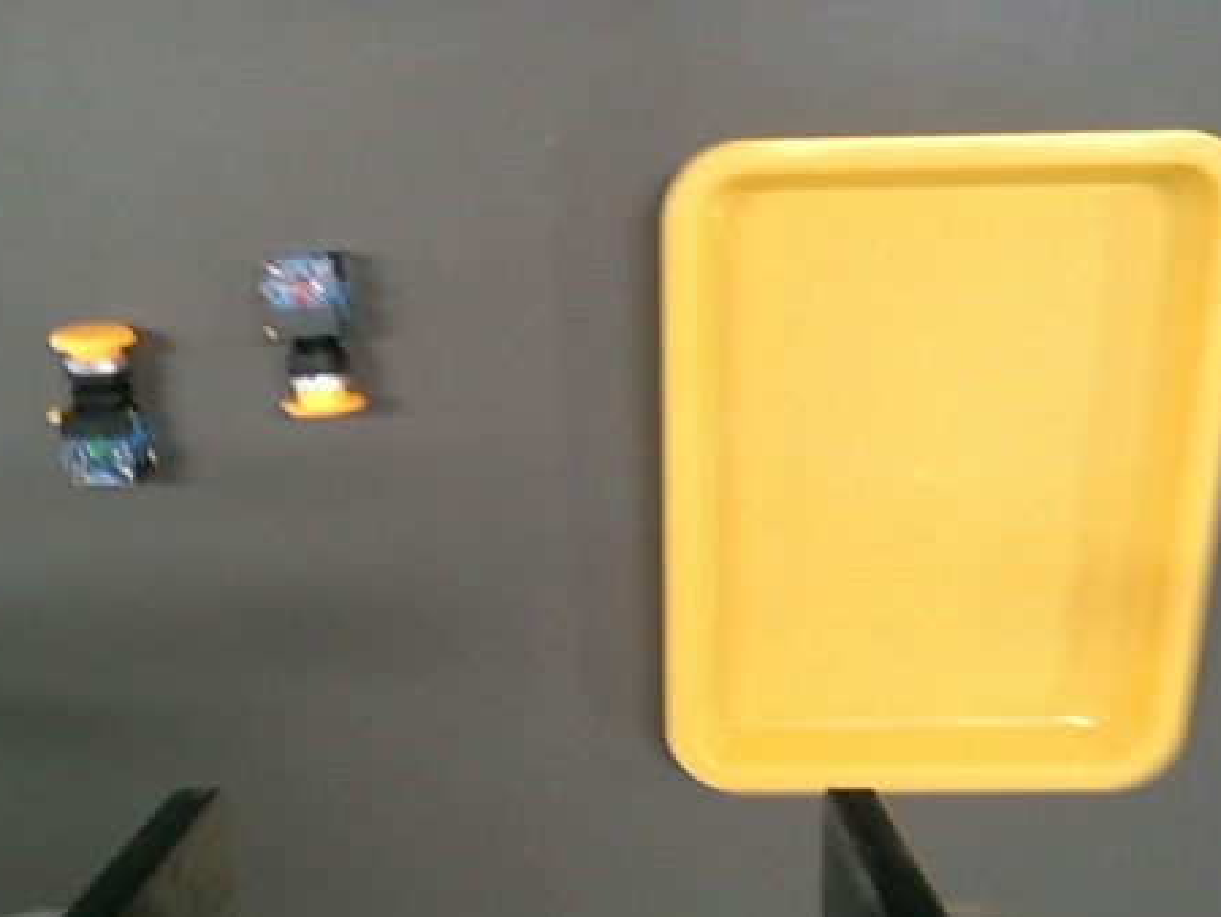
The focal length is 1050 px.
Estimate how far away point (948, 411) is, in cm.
52.3
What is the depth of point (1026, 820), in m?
0.587
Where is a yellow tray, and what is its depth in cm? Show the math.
Location: (956, 354)
Opposite edges: (961, 139), (961, 790)
Size in pixels = 790 − 139 = 651 px
Actual size ≈ 33.3 cm
Distance = focal length × actual size / size in pixels = 1050 × 33.3 / 651 = 53.7 cm
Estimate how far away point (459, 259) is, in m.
0.518
